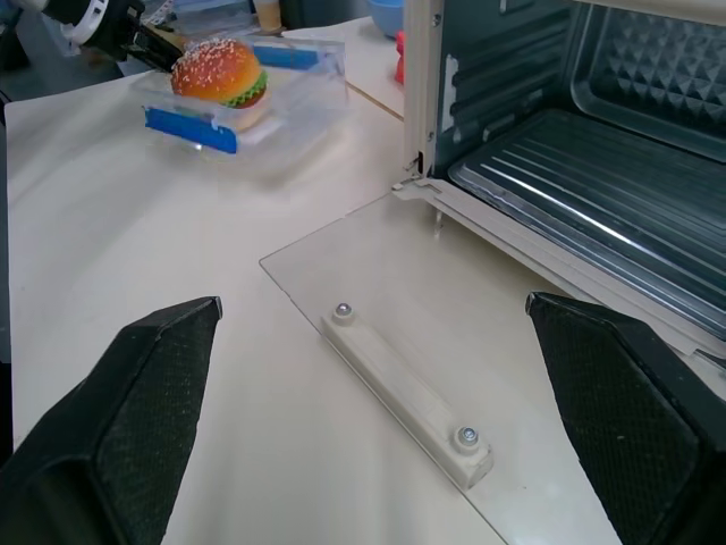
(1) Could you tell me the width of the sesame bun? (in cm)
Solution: It measures about 8.5 cm.
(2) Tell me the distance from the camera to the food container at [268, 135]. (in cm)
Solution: The camera is 45.7 cm from the food container at [268, 135].
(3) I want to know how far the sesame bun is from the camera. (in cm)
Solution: I'd estimate 42.6 cm.
